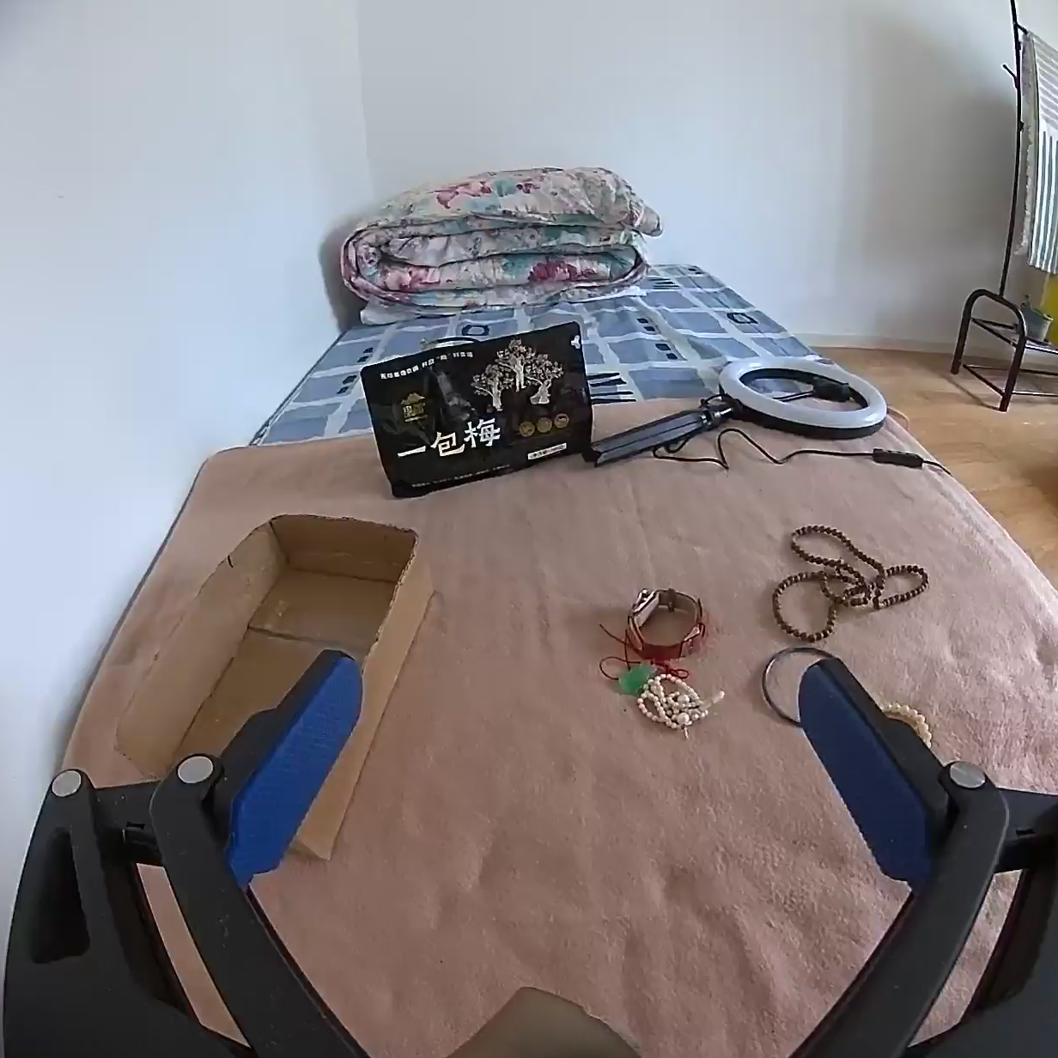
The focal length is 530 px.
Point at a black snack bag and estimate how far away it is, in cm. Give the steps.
Pixel: (455, 414)
Edges: (375, 433), (586, 380)
Size in pixels = sqrt((586 - 375)**2 + (433 - 380)**2) = 218 px
Actual size ~ 23.0 cm
Depth = focal length * actual size / size in pixels = 530 * 23.0 / 218 = 55.9 cm
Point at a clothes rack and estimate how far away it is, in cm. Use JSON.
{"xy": [1009, 332], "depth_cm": 140.2}
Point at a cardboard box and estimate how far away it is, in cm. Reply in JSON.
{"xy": [303, 584], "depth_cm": 43.3}
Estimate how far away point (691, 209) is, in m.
1.49
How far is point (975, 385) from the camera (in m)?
1.56
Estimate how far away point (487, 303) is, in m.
1.16
